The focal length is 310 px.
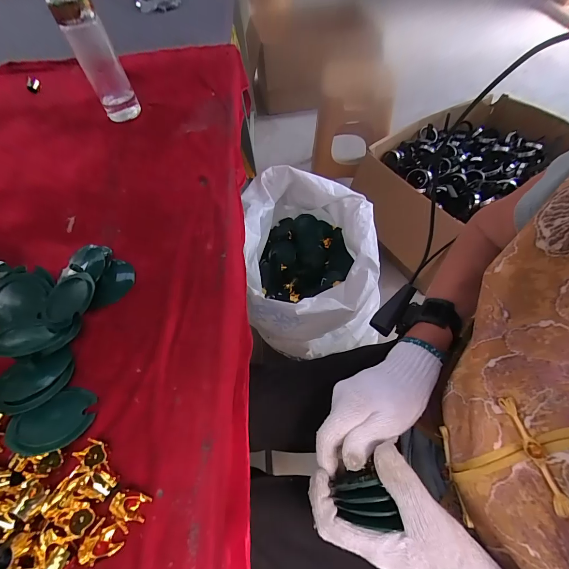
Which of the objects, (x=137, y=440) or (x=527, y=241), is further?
(x=137, y=440)

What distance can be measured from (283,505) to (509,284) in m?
0.327

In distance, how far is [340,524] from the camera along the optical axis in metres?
0.270

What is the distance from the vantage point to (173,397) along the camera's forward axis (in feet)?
1.091

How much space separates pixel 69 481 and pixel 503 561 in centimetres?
38.7

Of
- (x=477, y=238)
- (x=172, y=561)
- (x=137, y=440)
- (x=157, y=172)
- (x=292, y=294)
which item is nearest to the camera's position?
(x=172, y=561)

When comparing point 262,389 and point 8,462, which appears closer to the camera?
point 8,462

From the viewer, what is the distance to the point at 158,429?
0.317 meters

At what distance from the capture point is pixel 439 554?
0.233 metres

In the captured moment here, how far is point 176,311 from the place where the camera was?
39.2 cm

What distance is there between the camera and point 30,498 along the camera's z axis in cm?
27.3

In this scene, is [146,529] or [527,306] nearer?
[527,306]

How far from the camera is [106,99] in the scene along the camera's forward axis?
629mm

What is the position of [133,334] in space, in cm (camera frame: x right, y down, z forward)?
(-18.3, 6.0, 37.4)

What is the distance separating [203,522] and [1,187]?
2.131 ft

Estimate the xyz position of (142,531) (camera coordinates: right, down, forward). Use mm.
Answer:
(-126, 219, 272)

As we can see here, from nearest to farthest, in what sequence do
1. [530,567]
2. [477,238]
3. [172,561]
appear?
[530,567], [172,561], [477,238]

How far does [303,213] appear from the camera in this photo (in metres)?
0.906

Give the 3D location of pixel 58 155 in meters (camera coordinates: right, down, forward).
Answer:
(-0.435, -0.247, 0.596)

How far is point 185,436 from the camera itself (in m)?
0.316

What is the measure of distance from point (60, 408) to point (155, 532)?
0.520 ft

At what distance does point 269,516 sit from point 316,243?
683 millimetres

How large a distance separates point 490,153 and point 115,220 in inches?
52.19
